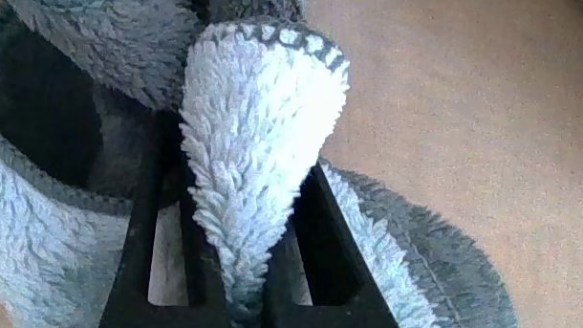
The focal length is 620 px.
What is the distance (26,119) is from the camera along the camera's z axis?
0.473ft

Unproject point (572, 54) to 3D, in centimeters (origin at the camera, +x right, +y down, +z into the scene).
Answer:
(15.1, -6.0, 37.4)

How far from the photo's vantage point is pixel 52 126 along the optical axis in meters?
0.15

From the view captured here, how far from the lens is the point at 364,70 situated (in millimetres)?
309

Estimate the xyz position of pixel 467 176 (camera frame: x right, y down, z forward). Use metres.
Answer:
(0.089, 0.006, 0.348)

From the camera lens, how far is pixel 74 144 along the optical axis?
15.0 cm

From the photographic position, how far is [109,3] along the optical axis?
0.11m

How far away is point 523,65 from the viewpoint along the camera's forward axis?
357 millimetres

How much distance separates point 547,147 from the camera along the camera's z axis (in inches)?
14.73

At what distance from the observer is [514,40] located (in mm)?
351

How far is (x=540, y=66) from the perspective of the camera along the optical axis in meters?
0.36

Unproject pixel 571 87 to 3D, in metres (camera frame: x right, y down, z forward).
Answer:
(0.151, -0.043, 0.377)
